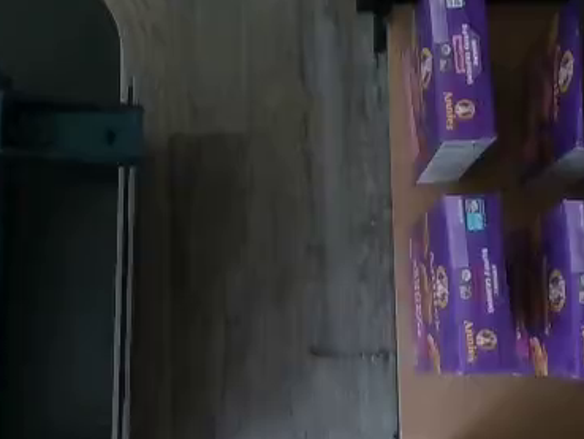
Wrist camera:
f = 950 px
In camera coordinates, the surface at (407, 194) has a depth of 93.4 centimeters.
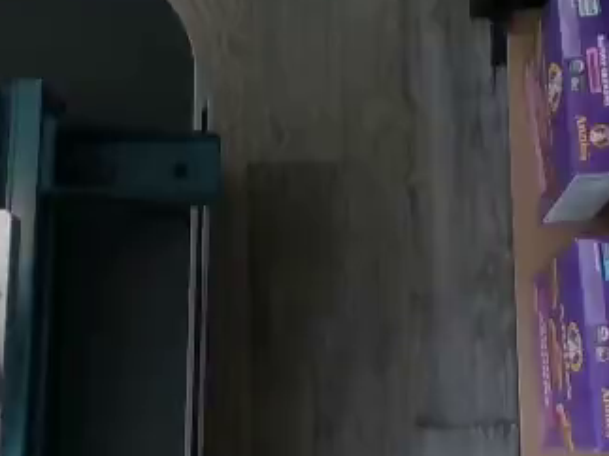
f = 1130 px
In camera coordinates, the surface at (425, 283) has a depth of 99.3 centimeters.
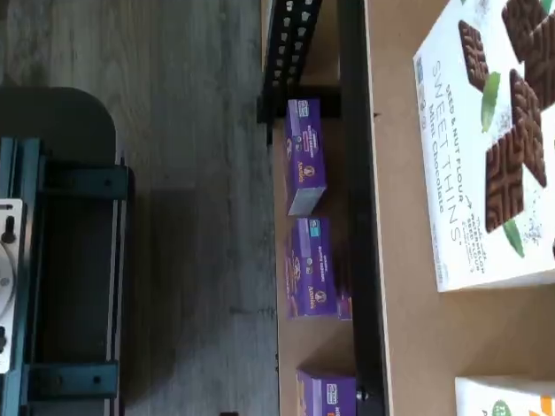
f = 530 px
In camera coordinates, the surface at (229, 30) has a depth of 111.8 centimeters.
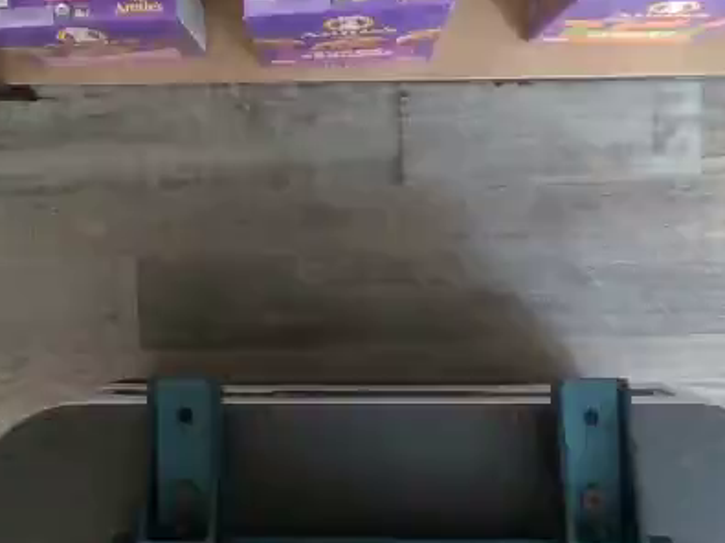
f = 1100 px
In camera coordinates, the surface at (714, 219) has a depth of 98.8 centimeters.
